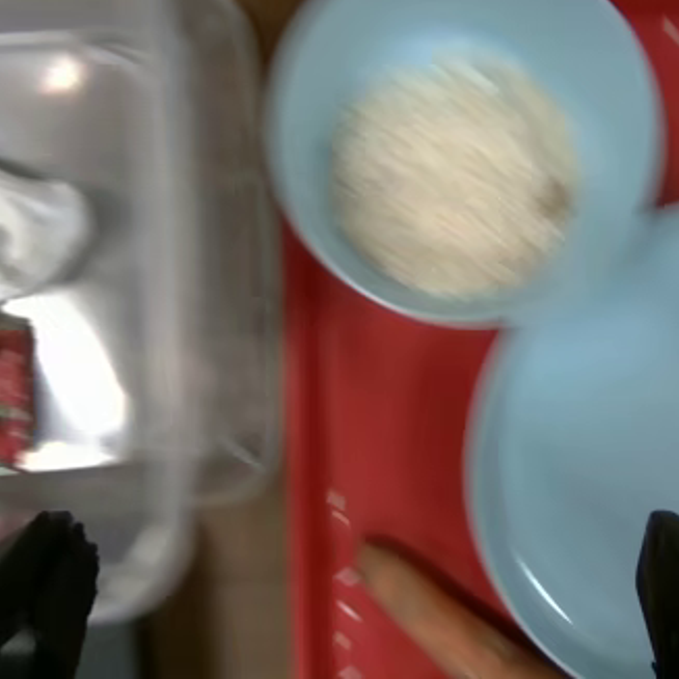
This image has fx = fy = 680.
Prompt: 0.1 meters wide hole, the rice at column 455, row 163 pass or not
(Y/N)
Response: Y.

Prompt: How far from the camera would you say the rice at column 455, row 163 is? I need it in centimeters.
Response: 24.2

